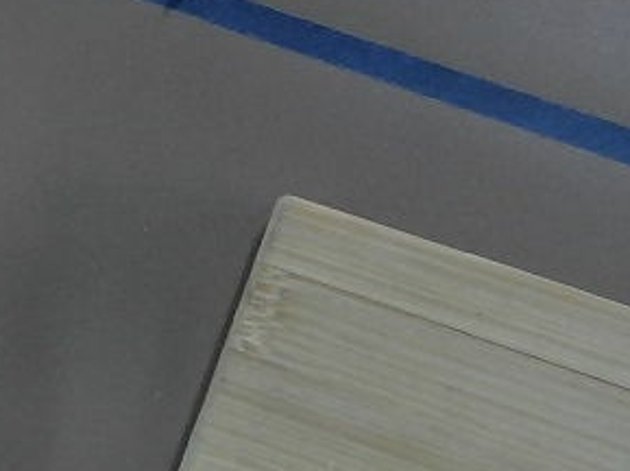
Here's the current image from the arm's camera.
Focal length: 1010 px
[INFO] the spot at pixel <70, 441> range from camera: 27 centimeters
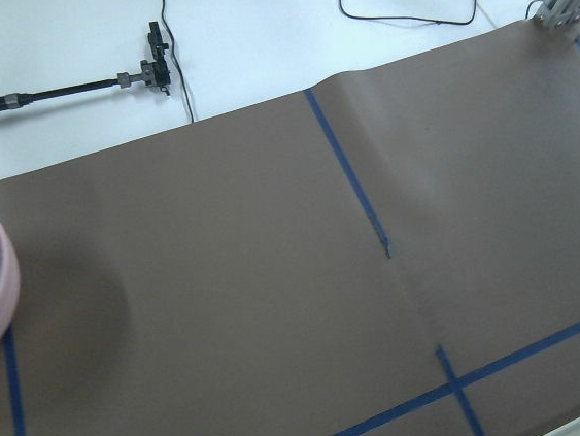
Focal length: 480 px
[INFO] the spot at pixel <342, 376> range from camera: 48 centimeters
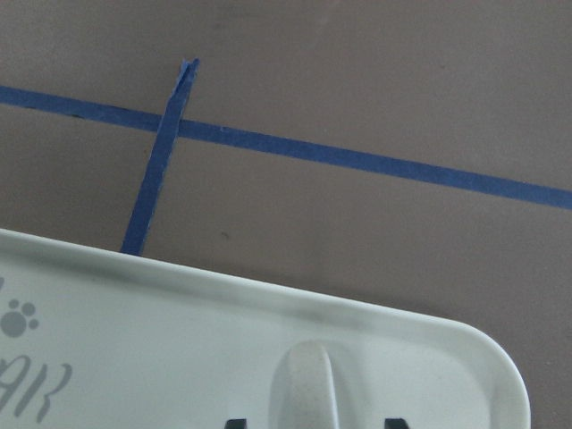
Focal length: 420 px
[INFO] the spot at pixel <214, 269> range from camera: 19 centimeters
